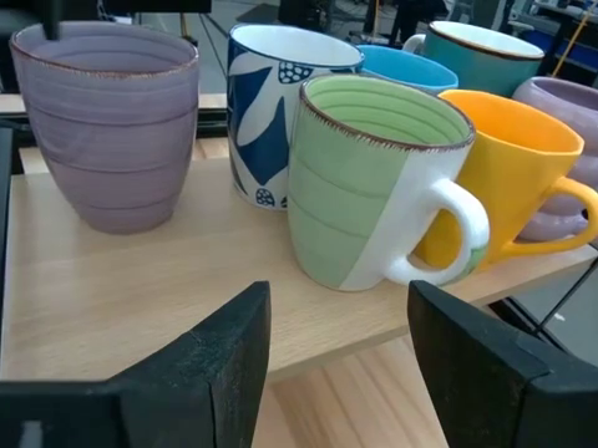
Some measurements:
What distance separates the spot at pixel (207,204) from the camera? Roughly 28.9 centimetres.
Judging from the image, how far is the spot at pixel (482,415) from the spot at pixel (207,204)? Roughly 24.4 centimetres.
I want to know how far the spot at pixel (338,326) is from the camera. Roughly 22.1 centimetres.
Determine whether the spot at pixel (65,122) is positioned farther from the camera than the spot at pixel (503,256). No.
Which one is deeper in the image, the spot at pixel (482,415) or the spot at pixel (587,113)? The spot at pixel (587,113).
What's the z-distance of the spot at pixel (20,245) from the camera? Roughly 22.8 centimetres.
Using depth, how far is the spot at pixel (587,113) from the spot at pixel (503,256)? Roughly 10.5 centimetres.
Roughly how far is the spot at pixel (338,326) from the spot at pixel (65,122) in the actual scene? Roughly 17.2 centimetres.
